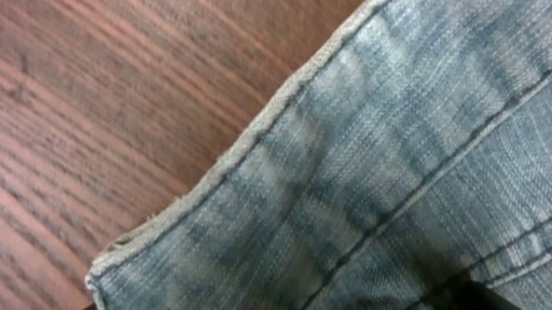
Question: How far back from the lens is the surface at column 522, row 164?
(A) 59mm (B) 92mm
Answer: B

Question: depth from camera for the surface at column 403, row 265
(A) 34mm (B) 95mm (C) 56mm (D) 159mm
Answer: B

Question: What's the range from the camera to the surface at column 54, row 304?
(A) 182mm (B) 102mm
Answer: B

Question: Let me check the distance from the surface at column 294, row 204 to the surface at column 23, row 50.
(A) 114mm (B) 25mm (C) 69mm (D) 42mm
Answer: C

